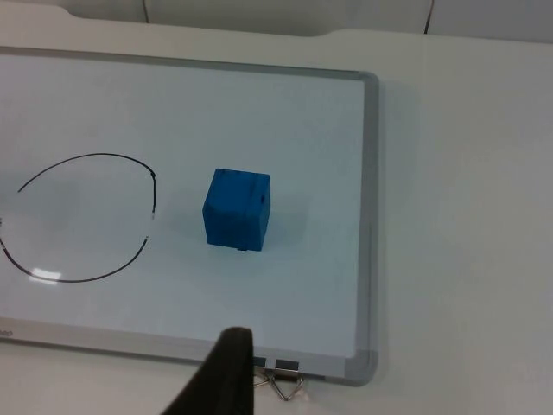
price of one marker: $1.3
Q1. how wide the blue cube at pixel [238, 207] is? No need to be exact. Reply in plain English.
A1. Measured across, the blue cube at pixel [238, 207] comes to 6 cm.

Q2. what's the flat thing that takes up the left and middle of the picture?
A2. a whiteboard with a grey frame

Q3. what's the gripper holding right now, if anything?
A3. nothing that i can see

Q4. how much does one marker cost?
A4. one marker costs $1.3.

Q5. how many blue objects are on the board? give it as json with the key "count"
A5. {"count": 1}

